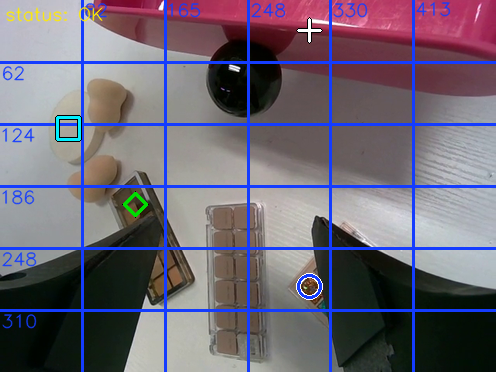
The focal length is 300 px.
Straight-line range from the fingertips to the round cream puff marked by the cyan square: 316 mm.
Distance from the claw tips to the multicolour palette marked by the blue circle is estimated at 117 mm.
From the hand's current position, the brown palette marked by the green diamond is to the left.
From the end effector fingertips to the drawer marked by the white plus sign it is 92 mm.
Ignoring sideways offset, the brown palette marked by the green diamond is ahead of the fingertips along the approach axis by 107 mm.
